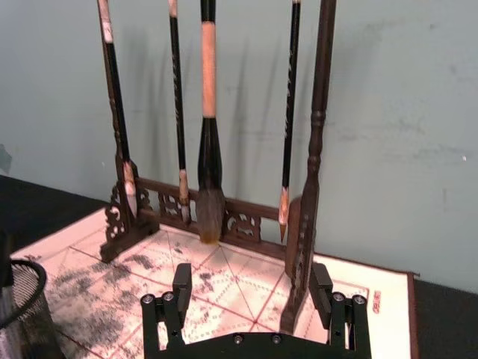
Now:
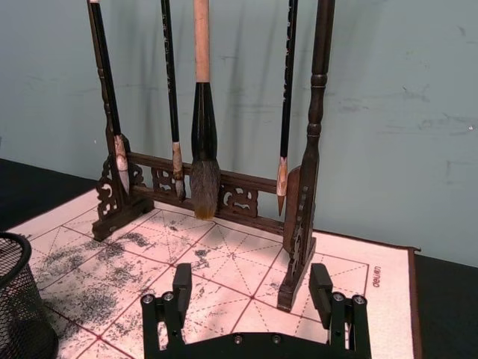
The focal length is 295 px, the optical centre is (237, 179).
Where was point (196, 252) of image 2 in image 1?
[200, 275]
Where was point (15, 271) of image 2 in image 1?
[32, 299]
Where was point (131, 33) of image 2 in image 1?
[140, 63]
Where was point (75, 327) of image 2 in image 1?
[84, 351]
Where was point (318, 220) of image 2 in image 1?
[320, 244]
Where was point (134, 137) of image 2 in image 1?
[141, 160]
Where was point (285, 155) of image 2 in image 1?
[287, 185]
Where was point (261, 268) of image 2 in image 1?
[263, 292]
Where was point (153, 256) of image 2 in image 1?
[159, 279]
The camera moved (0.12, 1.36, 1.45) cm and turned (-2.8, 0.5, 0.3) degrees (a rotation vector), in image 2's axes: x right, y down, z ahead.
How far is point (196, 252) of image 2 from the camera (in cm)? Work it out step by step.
In image 1: (200, 275)
Lens distortion: small
Without the rotation = (200, 275) rotated by (2.8, -0.5, -0.3) degrees = (198, 260)
Parallax in y = 260 − 252 = 8 px, too small to triangulate
Estimated depth ≈ 35.2 cm
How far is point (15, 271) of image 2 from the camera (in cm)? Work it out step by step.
In image 1: (32, 299)
Lens distortion: small
Without the rotation = (32, 299) rotated by (2.8, -0.5, -0.3) degrees = (33, 284)
Parallax in x = 33 − 15 = 18 px
Pixels from centre = 33 − 237 = -204 px
Depth = (focal length × move right − pixels from centre × move ahead) ÷ parallax = (295 × 0.12 − (-204) × 1.45) ÷ 18 = (35.4 − (-295.8)) ÷ 18 = 331.2 ÷ 18 = 18.4 cm
